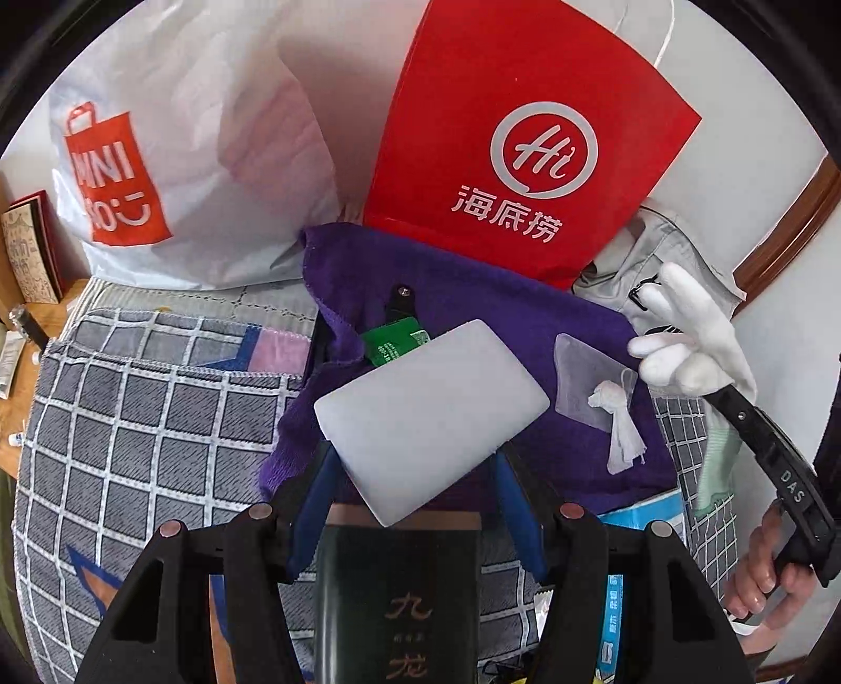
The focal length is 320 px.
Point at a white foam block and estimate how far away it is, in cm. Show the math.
Location: (419, 421)
Edges: (398, 359), (470, 470)
Apparent span = sqrt((470 - 398)**2 + (470 - 359)**2) = 132 px
True span ~ 4.8 cm
Distance from the camera = focal length * true span / apparent span = 320 * 4.8 / 132 = 11.6 cm
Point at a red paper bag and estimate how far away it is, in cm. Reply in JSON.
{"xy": [530, 131], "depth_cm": 17.1}
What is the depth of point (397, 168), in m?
0.209
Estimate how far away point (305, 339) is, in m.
0.232
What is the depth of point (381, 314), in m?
0.254
